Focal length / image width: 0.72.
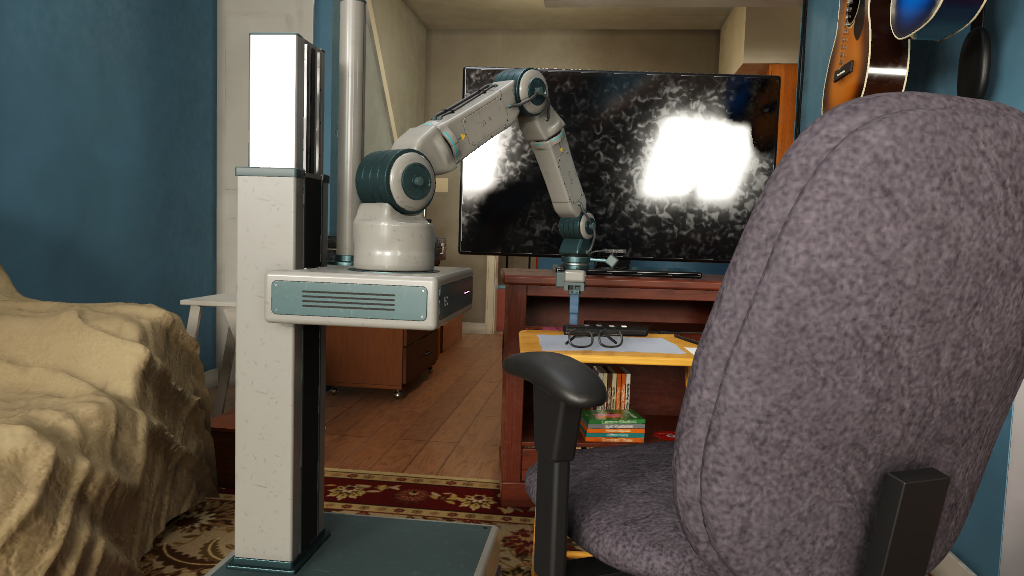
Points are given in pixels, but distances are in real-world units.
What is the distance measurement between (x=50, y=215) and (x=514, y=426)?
190.5 cm

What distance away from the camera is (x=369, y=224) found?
1286 mm

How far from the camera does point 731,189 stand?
2491 mm

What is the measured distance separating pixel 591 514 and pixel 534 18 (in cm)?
531.6

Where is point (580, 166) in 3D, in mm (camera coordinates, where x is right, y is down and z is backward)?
(230, -407, -2493)

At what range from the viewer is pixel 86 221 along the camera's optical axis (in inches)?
116.26

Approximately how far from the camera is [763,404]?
773mm

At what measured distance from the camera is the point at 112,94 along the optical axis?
307.7 cm

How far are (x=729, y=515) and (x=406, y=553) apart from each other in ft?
2.602

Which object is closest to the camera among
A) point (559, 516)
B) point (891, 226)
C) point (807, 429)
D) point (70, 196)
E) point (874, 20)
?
point (891, 226)

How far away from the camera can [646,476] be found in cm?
117.8

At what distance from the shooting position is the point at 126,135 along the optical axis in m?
3.178

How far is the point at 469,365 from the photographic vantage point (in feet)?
15.880

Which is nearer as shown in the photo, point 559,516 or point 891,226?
point 891,226

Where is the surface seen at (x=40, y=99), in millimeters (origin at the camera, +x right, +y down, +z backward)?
(-1704, -681, -2687)

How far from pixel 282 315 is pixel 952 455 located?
3.246ft

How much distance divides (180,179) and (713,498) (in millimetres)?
3409

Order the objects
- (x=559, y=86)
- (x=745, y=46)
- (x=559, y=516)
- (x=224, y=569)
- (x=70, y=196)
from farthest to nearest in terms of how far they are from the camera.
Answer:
(x=745, y=46)
(x=70, y=196)
(x=559, y=86)
(x=224, y=569)
(x=559, y=516)

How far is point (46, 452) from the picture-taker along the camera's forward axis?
1387 mm

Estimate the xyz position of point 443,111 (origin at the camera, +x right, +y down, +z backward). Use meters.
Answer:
(-0.132, -0.339, -1.427)

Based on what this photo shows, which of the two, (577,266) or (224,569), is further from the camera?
(577,266)

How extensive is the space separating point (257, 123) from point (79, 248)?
2.056 m

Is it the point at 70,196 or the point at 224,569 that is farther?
the point at 70,196
